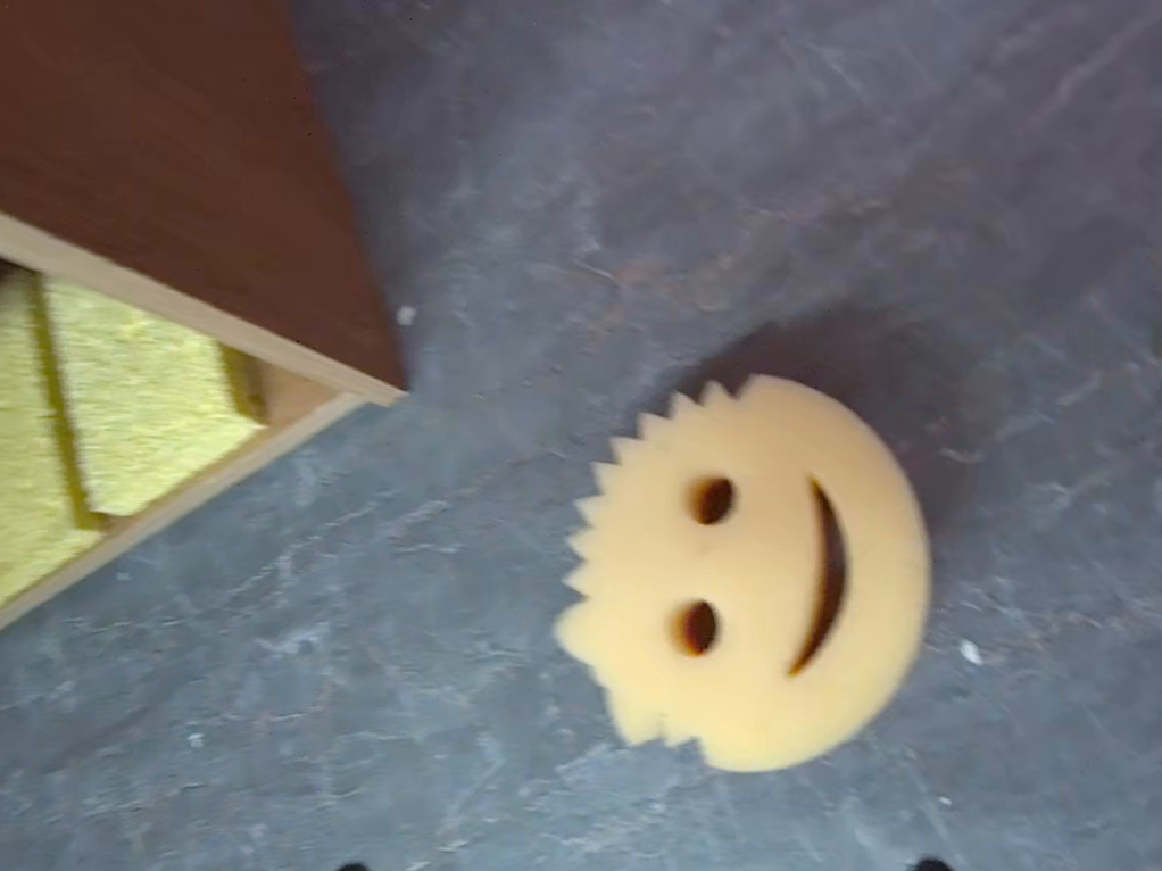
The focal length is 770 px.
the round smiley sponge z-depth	205 mm
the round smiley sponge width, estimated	99 mm
